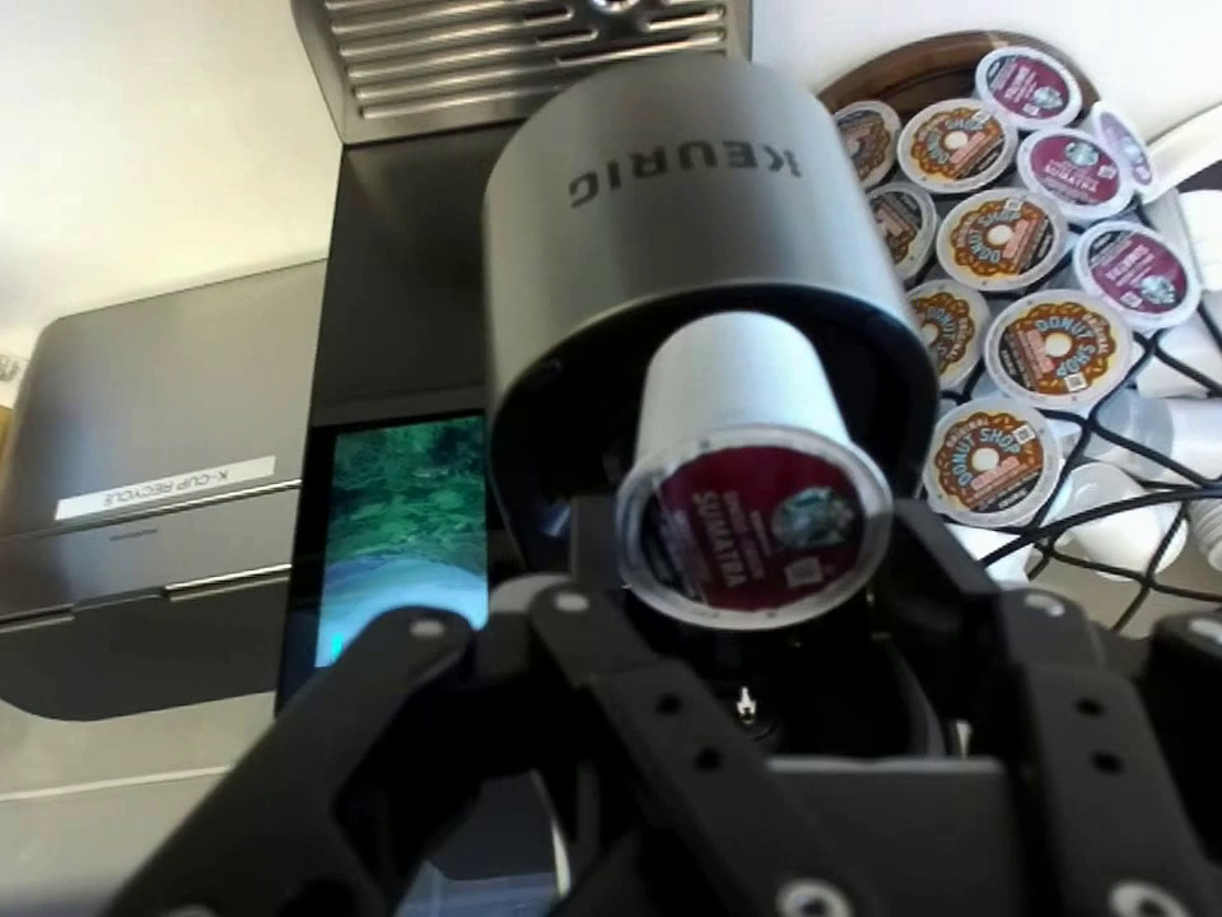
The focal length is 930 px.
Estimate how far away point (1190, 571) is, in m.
0.51
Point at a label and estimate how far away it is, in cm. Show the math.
Position in the image: (166, 488)
Edge pixels: (55, 512), (274, 465)
Size in pixels = sqrt((274 - 55)^2 + (512 - 465)^2) = 224 px
Real size ≈ 11.9 cm
Depth = focal length * real size / size in pixels = 930 * 11.9 / 224 = 49.4 cm
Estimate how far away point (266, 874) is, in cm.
8.0
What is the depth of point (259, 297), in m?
0.55
